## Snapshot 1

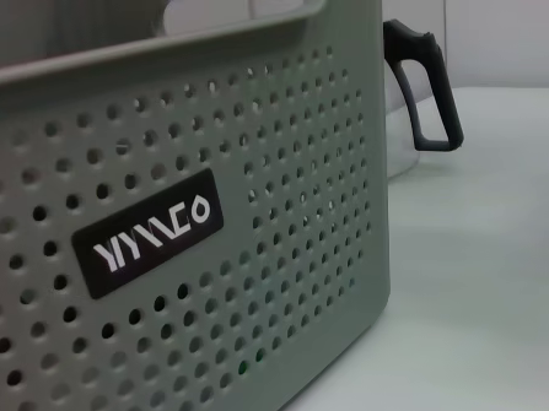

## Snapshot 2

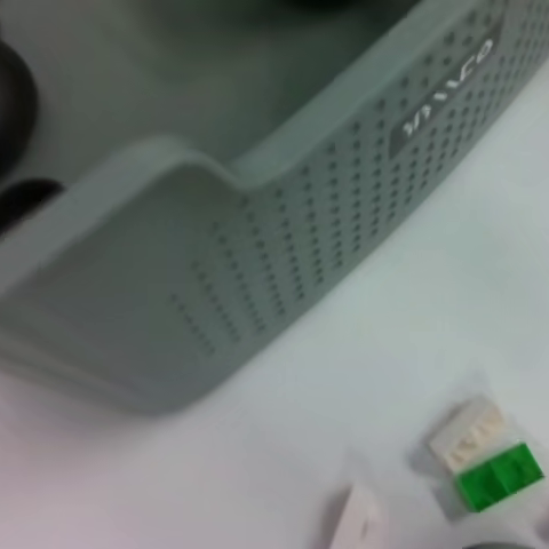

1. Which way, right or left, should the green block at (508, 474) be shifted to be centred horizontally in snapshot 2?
left
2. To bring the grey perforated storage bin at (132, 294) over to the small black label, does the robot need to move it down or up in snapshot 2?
up
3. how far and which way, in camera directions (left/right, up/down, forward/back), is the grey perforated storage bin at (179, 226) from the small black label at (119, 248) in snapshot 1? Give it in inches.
right 0.5, up 0.3, forward 0.7
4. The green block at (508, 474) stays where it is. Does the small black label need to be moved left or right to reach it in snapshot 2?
right
